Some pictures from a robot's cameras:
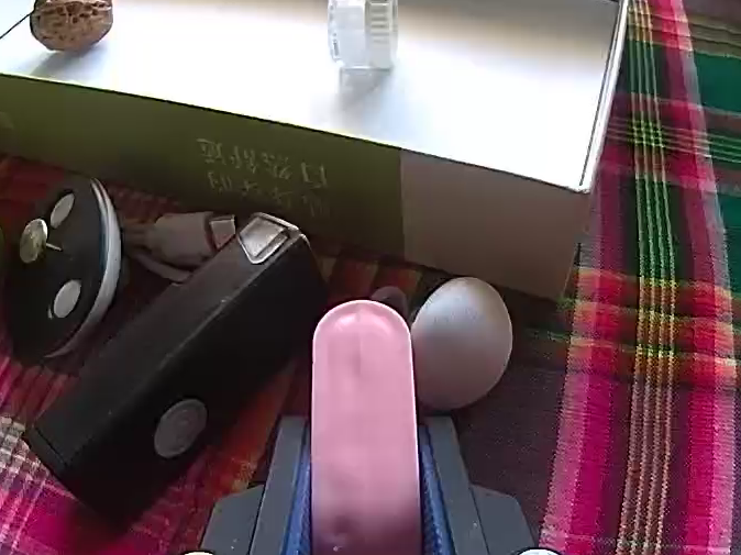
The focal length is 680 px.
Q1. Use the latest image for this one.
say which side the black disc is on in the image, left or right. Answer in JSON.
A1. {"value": "left"}

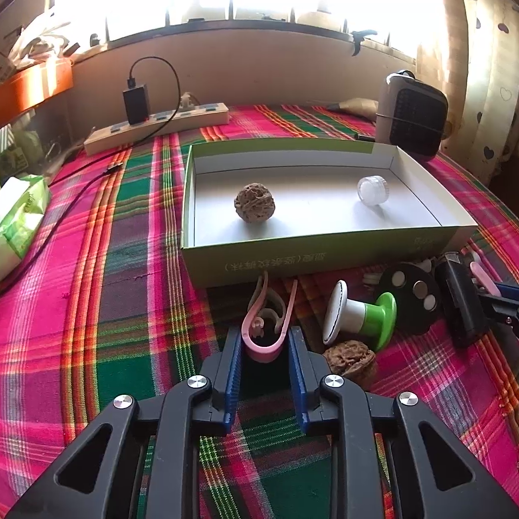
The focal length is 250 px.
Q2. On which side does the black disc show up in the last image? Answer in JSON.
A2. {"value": "right"}

